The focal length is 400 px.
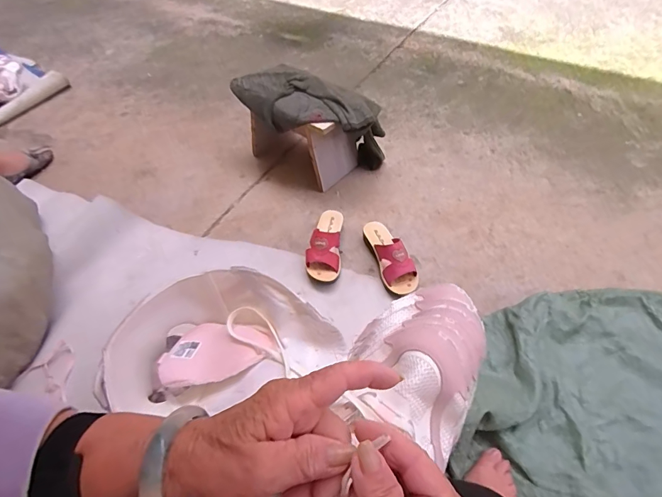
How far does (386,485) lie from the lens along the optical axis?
21.3 cm

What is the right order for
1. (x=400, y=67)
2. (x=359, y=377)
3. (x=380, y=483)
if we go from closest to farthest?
1. (x=380, y=483)
2. (x=359, y=377)
3. (x=400, y=67)

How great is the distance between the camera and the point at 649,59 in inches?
64.68

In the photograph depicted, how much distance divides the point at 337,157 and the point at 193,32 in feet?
4.128

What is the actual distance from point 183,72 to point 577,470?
1.799 metres

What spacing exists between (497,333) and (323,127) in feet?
2.099

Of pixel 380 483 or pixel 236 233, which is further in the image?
pixel 236 233

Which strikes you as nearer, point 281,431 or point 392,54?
point 281,431

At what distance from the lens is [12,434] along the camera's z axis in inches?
9.18

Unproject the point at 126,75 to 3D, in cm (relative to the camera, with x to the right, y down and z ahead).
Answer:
(-84.9, -71.8, 163.6)

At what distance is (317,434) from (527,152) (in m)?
1.322

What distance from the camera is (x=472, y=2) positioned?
6.739 feet

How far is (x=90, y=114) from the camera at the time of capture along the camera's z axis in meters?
1.461

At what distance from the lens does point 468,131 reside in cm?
136.3

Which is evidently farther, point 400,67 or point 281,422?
point 400,67

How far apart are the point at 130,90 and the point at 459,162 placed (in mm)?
1274

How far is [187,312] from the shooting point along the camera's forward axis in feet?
1.450

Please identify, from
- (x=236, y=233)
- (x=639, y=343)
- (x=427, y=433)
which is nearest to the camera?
(x=427, y=433)

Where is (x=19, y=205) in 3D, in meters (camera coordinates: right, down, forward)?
(-0.776, -0.107, 0.981)

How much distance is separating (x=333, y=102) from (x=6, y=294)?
863 mm

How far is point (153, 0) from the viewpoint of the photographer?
2.189m

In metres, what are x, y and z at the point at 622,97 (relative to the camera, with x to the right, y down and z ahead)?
(1.070, -0.555, 1.475)

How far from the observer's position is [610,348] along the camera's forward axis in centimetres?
85.7
